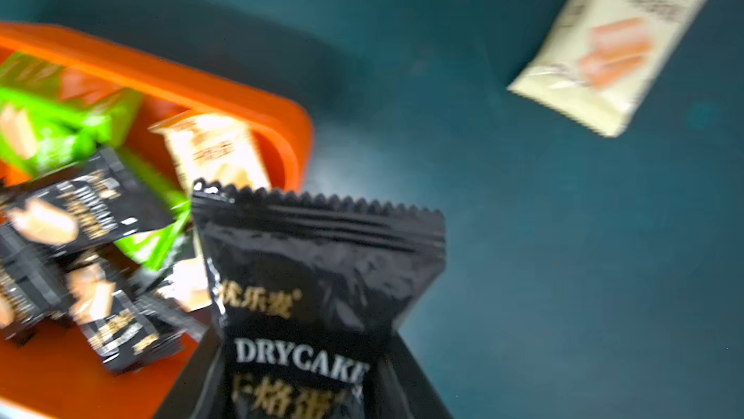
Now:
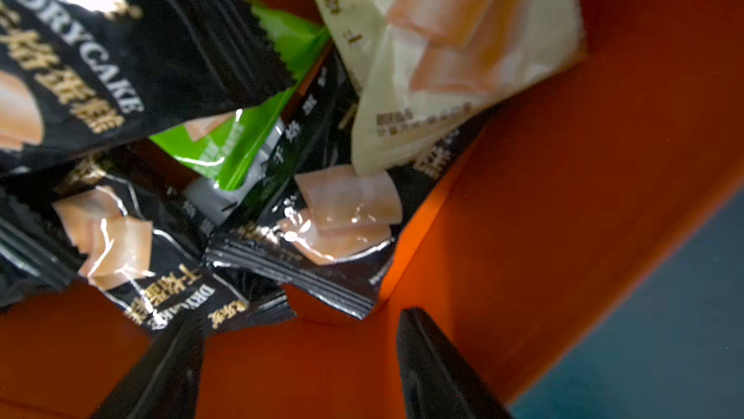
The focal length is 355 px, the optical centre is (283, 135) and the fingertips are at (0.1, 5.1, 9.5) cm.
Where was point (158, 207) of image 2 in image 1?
[117, 278]
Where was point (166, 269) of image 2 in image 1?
[117, 313]
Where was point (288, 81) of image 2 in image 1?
[175, 218]
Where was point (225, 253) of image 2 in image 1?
[149, 306]
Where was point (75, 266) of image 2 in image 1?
[69, 305]
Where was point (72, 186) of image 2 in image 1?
[78, 264]
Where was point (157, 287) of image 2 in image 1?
[111, 324]
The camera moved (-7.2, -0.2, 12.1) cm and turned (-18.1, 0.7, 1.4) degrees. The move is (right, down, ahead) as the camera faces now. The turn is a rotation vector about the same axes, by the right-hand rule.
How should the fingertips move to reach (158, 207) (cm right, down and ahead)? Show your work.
Match in image 1: (117, 278)
Lens distortion: small, but non-square pixels can throw off triangulation
Estimated depth ≈ 10.2 cm
Right of the camera ≈ -3.6 cm
Down from the camera ≈ 1.9 cm
Offset = (right, down, depth) − fingertips = (-3.6, 1.9, 10.2) − (0.1, 5.1, 9.5) = (-3.7, -3.2, 0.7) cm
Between the fingers? no
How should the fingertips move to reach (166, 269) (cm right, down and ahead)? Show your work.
Match in image 1: (117, 313)
Lens distortion: small, but non-square pixels can throw off triangulation
Estimated depth ≈ 10.8 cm
Right of the camera ≈ -3.5 cm
Down from the camera ≈ 3.8 cm
Offset = (right, down, depth) − fingertips = (-3.5, 3.8, 10.8) − (0.1, 5.1, 9.5) = (-3.6, -1.3, 1.3) cm
Between the fingers? no
